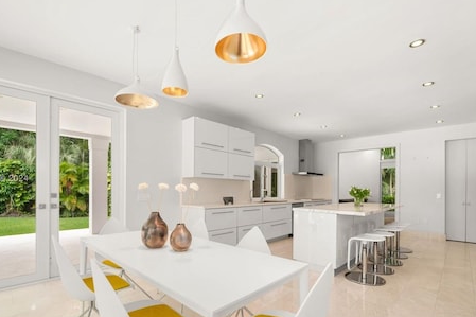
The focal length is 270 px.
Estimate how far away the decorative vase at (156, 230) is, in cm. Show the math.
Endpoints: (154, 211), (154, 249)
Physical size ≈ 27.5 cm
Size in pixels = 249 - 211 = 38 px
Depth = focal length * physical size / size in pixels = 270 * 27.5 / 38 = 195.4 cm
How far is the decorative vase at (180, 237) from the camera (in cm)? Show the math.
Endpoints: (180, 222), (180, 252)
Physical size ≈ 20.8 cm
Size in pixels = 252 - 222 = 30 px
Depth = focal length * physical size / size in pixels = 270 * 20.8 / 30 = 187.2 cm
